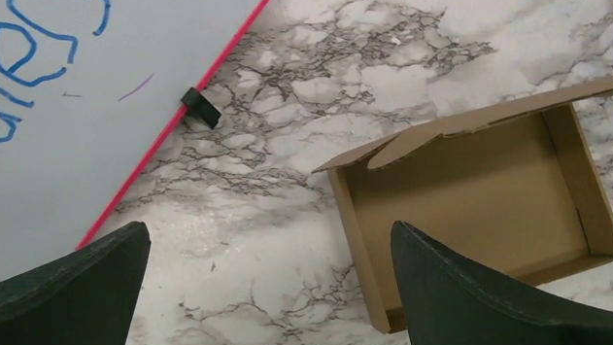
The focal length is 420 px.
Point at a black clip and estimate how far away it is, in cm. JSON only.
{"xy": [200, 107], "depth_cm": 30.3}
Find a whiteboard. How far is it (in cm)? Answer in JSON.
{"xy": [49, 42], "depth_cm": 23.4}
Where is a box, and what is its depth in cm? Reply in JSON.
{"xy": [483, 175], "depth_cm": 34.9}
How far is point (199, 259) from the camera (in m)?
0.319
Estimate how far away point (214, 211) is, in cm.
32.5
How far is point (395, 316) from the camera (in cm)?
32.1
